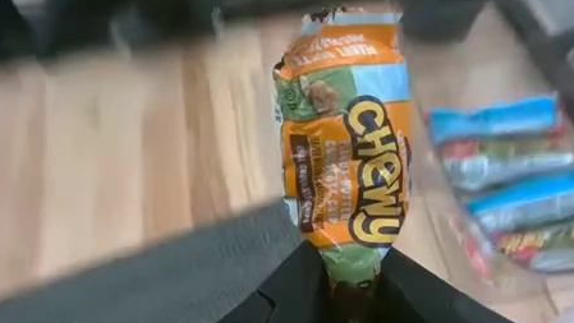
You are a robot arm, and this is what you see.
1. camera to the spot at pixel (382, 37) distance pls
[a] 7 in [b] 4 in
[b]
2. Judge whether the spot at pixel (88, 146) lies more than 20 in away from the camera.
[a] No [b] Yes
[a]
3. Which is closer to the camera if you compare the spot at pixel (189, 249) and the spot at pixel (1, 160)?
[a] the spot at pixel (189, 249) [b] the spot at pixel (1, 160)
[a]
4. What's the camera's distance to the spot at pixel (325, 148)?
[a] 4 in [b] 2 in
[a]
5. Is the spot at pixel (258, 184) less than 7 in from the camera?
[a] Yes [b] No
[b]
6. Find the distance between the spot at pixel (88, 146) and the spot at pixel (147, 215).
[a] 2 in [b] 4 in
[b]
